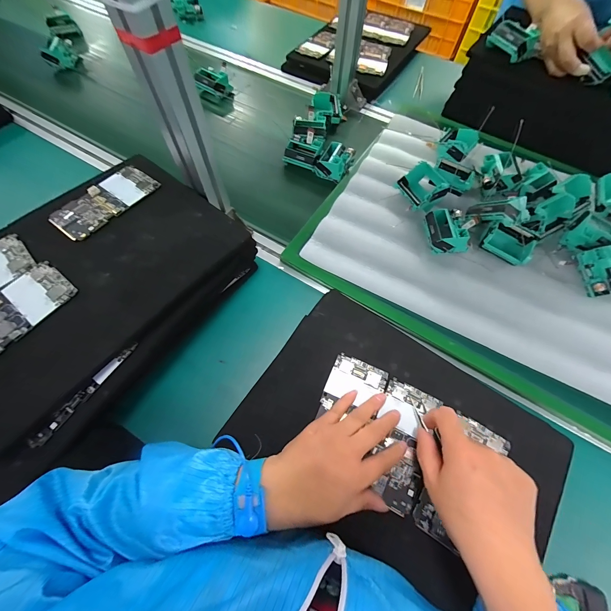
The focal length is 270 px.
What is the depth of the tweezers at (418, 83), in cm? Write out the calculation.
Opposite edges: (423, 66), (416, 99)
True span across the line of sight: about 8.2 cm
Span in the image = sqrt((423 - 416)^2 + (99 - 66)^2) = 34 px
Depth = focal length * true span / span in the image = 270 * 8.2 / 34 = 65.1 cm
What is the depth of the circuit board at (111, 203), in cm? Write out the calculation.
Opposite edges: (60, 231), (145, 173)
True span across the line of sight: about 13.6 cm
Span in the image = sqrt((145 - 60)^2 + (231 - 173)^2) = 103 px
Depth = focal length * true span / span in the image = 270 * 13.6 / 103 = 35.7 cm
